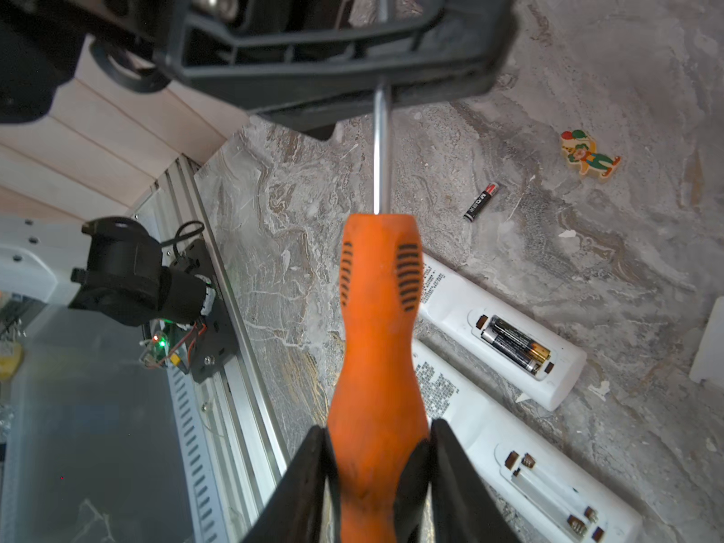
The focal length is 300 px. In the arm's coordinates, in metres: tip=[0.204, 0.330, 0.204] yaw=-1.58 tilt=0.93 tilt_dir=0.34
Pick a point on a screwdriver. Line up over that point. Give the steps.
Screwdriver: at (377, 419)
Where the gripper would land: (370, 440)
Offset right in the image ≈ 0.011 m
Offset up in the image ≈ 0.007 m
Image right, in the arm's axes = (cos(yaw), sin(yaw)) = (cos(-1.58), sin(-1.58)) = (-0.009, -1.000)
Image up, in the arm's axes = (-sin(yaw), cos(yaw)) = (1.000, -0.009)
Move = offset right × image right + offset up × image up = 0.011 × (-0.009, -1.000) + 0.007 × (1.000, -0.009) = (0.007, -0.011) m
Goal = tip + move = (0.204, 0.330) + (0.007, -0.011) = (0.211, 0.319) m
Length of the move = √(0.007² + (-0.011)²) = 0.013 m
Lined up before the move (within 0.02 m)? 0.013 < 0.02, so yes
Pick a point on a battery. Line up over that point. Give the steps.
Battery: at (492, 187)
Where the gripper would land: (370, 440)
Offset right in the image ≈ 0.050 m
Offset up in the image ≈ 0.190 m
Image right, in the arm's axes = (cos(yaw), sin(yaw)) = (cos(-1.58), sin(-1.58)) = (-0.009, -1.000)
Image up, in the arm's axes = (-sin(yaw), cos(yaw)) = (1.000, -0.009)
Move = offset right × image right + offset up × image up = 0.050 × (-0.009, -1.000) + 0.190 × (1.000, -0.009) = (0.190, -0.052) m
Goal = tip + move = (0.204, 0.330) + (0.190, -0.052) = (0.394, 0.278) m
Length of the move = √(0.190² + (-0.052)²) = 0.197 m
Lined up before the move (within 0.02 m)? 0.197 ≥ 0.02, so no
